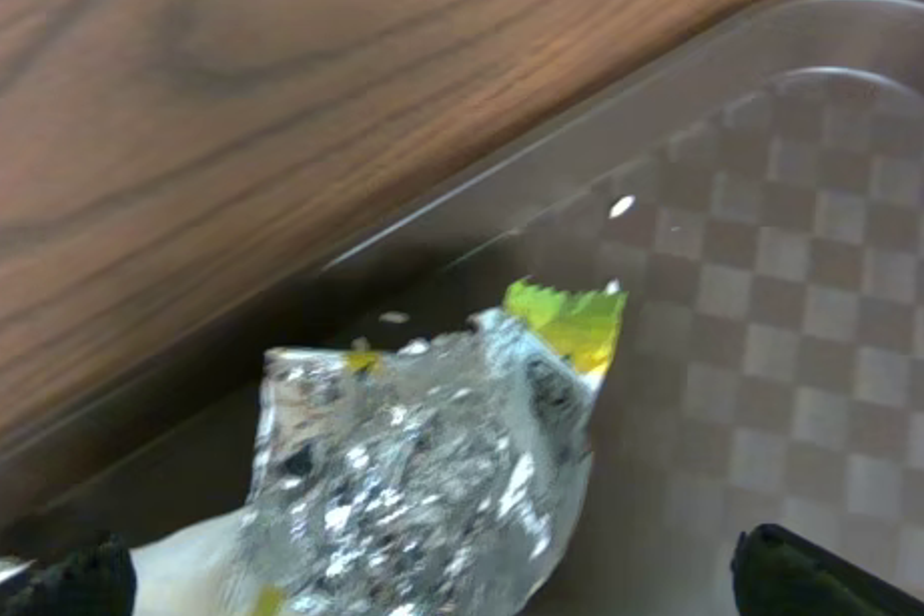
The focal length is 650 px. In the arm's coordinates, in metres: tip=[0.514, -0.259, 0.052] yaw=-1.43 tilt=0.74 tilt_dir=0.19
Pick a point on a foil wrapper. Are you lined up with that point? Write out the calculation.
Foil wrapper: at (423, 462)
Spot straight below the gripper: (433, 558)
Error right in the image ~ -0.002 m
Error up in the image ~ 0.015 m
Image right, in the arm's axes = (cos(yaw), sin(yaw)) = (cos(-1.43), sin(-1.43)) = (0.140, -0.990)
Image up, in the arm's axes = (-sin(yaw), cos(yaw)) = (0.990, 0.140)
Move = error right * image right + error up * image up = -0.002 * (0.140, -0.990) + 0.015 * (0.990, 0.140) = (0.015, 0.004) m
Goal = tip + move = (0.514, -0.259) + (0.015, 0.004) = (0.529, -0.255) m
Length of the move = sqrt(0.015**2 + 0.004**2) = 0.016 m
Lined up (within 0.02 m)? 0.016 < 0.02, so yes
